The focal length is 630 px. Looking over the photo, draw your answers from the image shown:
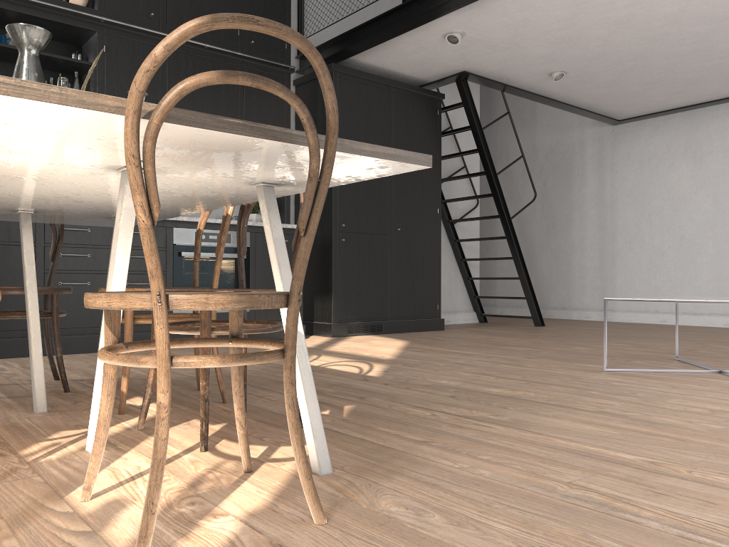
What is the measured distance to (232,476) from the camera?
60.3 inches

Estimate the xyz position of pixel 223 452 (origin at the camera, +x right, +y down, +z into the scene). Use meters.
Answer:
(-0.39, 0.48, 1.75)

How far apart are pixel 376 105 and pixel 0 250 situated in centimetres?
334

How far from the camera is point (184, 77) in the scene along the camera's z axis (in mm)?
4827

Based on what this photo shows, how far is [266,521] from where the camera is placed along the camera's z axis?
1.24 meters

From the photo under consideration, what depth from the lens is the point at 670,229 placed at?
7.35 metres

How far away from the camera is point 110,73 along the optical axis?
14.7ft

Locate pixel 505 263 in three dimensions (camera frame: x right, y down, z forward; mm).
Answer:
(2048, -219, 9194)

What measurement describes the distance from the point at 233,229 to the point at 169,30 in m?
1.56

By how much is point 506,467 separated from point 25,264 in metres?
1.92

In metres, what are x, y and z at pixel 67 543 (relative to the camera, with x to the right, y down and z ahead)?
(-0.54, 0.48, 1.14)

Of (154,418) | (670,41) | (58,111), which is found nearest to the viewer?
(58,111)

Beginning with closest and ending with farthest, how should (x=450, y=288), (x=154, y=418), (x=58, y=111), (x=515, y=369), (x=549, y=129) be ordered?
(x=58, y=111), (x=154, y=418), (x=515, y=369), (x=450, y=288), (x=549, y=129)

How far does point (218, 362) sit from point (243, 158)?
1.67 ft

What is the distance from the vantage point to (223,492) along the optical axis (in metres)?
1.42

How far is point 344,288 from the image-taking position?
18.2 ft

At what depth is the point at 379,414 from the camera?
7.40 feet

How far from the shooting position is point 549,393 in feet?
8.88

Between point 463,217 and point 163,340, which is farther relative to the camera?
point 463,217

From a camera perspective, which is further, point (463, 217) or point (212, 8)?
point (463, 217)

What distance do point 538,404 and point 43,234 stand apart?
10.6 ft

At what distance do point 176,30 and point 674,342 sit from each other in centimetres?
505

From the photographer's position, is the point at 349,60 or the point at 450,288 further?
the point at 450,288
